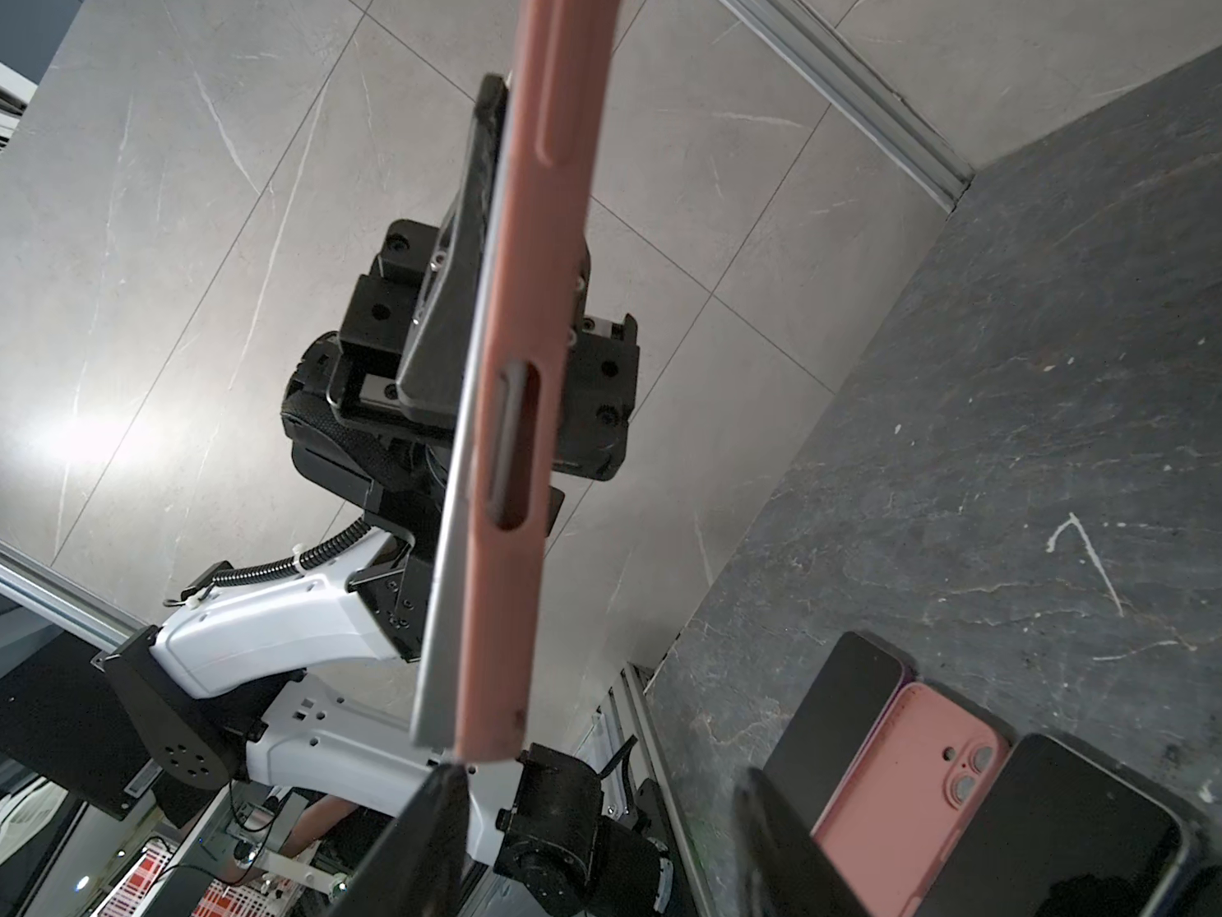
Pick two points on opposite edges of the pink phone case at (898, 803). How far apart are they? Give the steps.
True size: about 7.2 cm
Edges: (847, 773), (957, 838)
Size in pixels = sqrt((957 - 847)^2 + (838 - 773)^2) = 128 px
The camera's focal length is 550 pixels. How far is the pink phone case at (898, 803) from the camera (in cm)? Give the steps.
Depth = focal length * true size / size in pixels = 550 * 7.2 / 128 = 30.9 cm
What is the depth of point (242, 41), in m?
0.62
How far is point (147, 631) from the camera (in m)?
0.36
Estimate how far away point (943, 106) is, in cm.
64.3
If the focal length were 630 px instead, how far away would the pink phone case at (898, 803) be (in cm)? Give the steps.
Depth = focal length * true size / size in pixels = 630 * 7.2 / 128 = 35.4 cm
